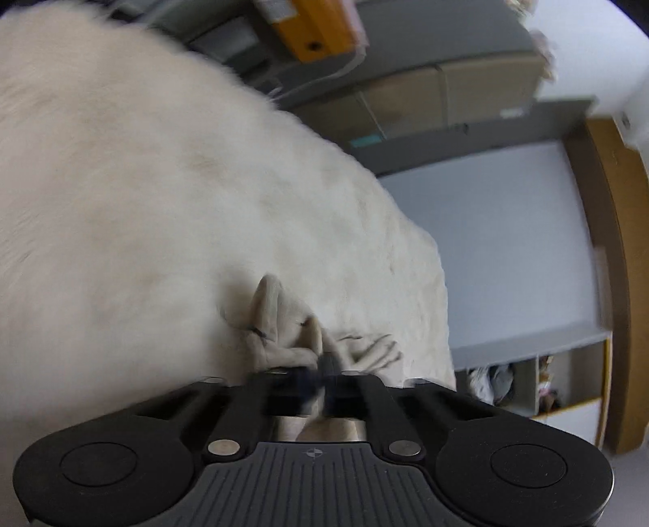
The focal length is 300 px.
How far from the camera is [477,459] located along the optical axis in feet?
0.165

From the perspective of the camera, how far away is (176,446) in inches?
2.18

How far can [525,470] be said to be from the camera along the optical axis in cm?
4.4

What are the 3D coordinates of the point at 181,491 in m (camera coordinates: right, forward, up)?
(-0.025, 0.043, -0.038)

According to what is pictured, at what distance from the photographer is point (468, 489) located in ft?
0.140

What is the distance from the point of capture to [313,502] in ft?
0.144

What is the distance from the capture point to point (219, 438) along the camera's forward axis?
0.061 m

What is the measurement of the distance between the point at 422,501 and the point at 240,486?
0.033 metres

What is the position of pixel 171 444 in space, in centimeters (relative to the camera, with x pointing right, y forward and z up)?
(-3.2, 5.6, -3.5)

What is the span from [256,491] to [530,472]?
0.056 m

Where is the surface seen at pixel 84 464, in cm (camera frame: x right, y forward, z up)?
(-4.9, 4.2, -3.7)

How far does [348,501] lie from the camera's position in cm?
4.4

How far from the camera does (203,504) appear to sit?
0.040 metres

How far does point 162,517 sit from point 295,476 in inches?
1.04

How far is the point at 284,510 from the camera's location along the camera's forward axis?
0.041 m
